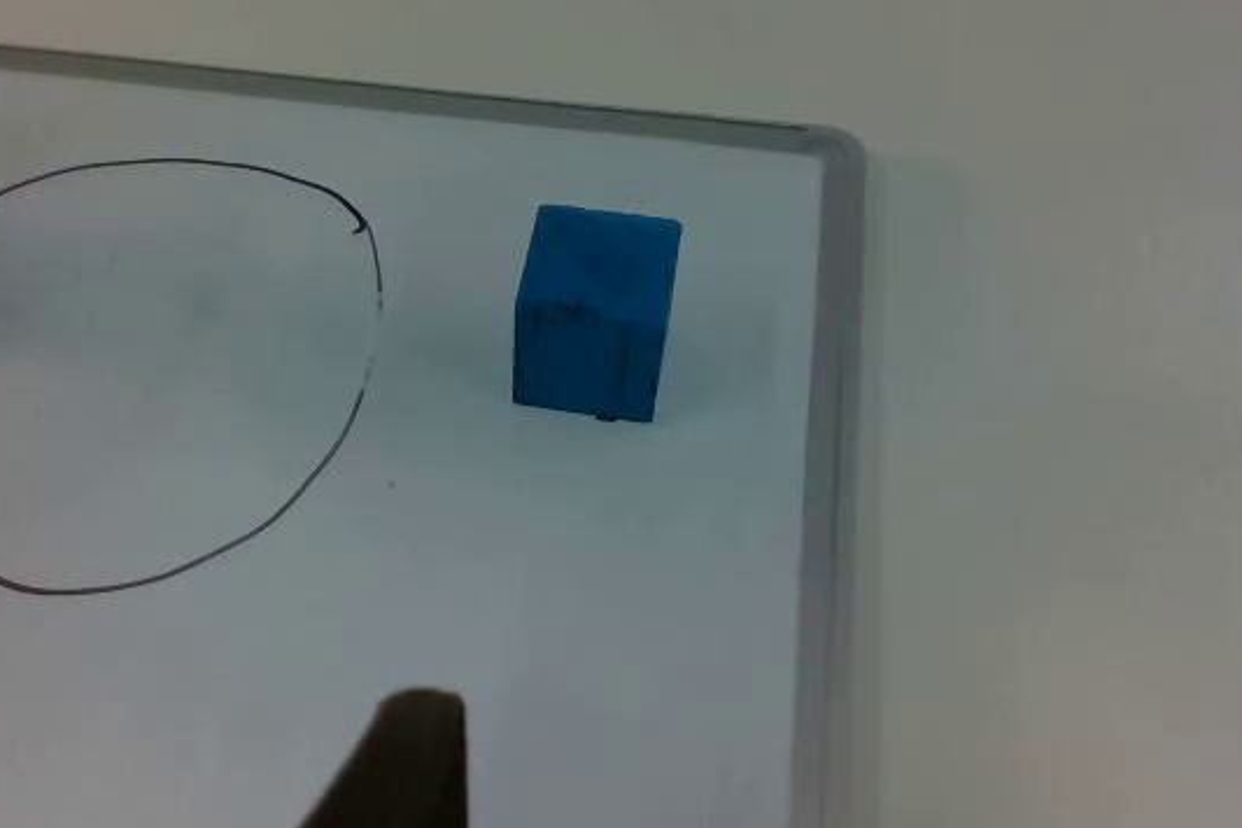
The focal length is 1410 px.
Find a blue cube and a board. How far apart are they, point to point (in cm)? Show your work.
Blue cube: at (600, 267), depth ≈ 46.7 cm
Board: at (133, 355), depth ≈ 51.3 cm
Offset in the image plane ≈ 16.8 cm
Depth offset = 51.3 - 46.7 = 4.6 cm
Distance = √(offset in the image plane² + depth offset²) = √(16.8² + 4.6²) = 17.4 cm
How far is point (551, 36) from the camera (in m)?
0.65
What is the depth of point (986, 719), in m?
0.42
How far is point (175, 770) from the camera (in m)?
0.41
